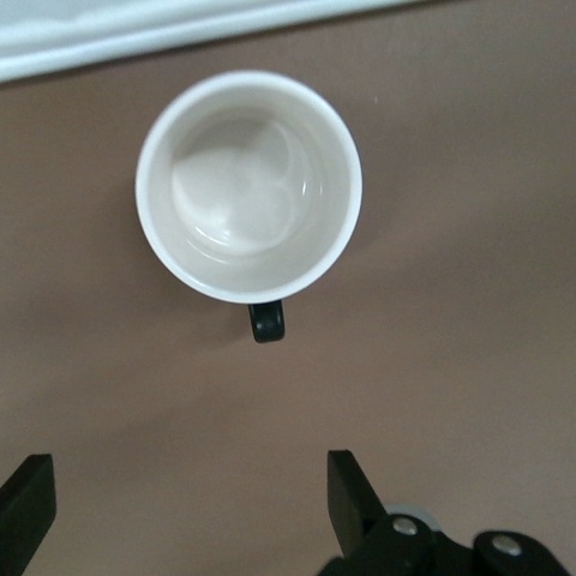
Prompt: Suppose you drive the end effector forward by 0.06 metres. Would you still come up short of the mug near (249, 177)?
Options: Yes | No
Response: Yes

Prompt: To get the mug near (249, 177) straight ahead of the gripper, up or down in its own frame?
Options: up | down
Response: up

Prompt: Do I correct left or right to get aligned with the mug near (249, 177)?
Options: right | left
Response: right

